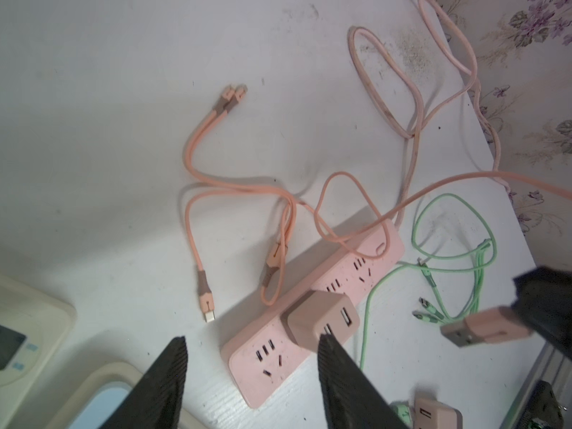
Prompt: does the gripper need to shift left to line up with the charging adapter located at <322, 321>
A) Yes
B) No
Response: B

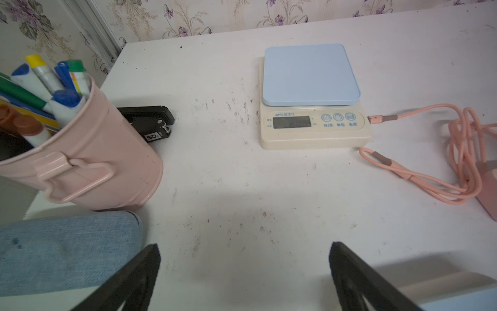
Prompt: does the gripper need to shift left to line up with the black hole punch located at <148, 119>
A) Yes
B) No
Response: A

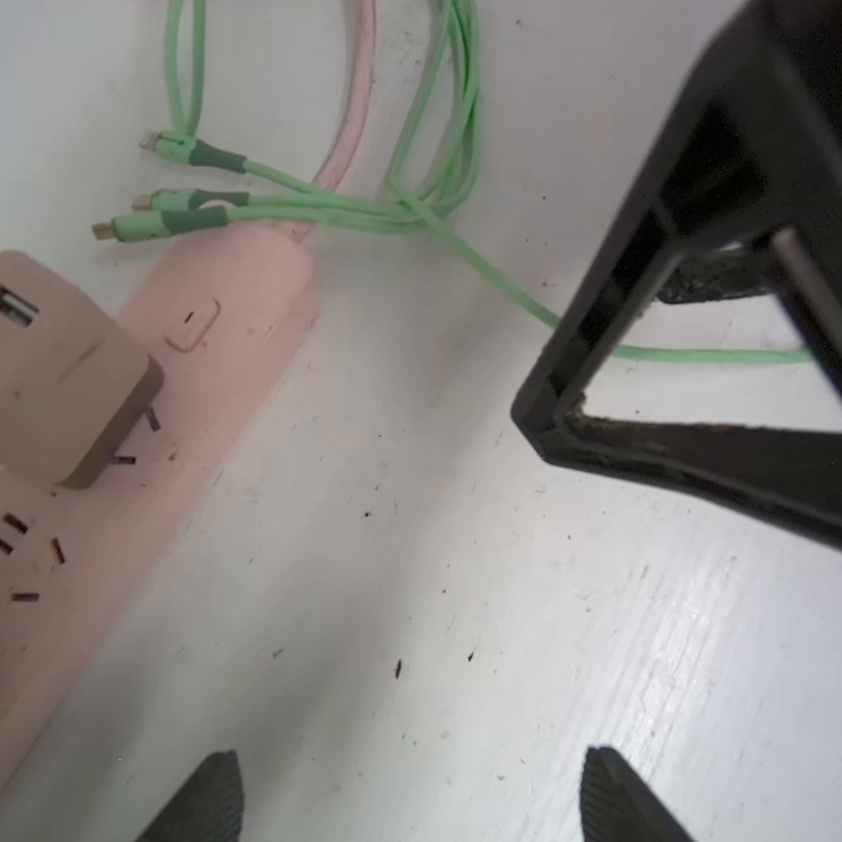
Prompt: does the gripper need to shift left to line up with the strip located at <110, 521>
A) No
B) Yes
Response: B

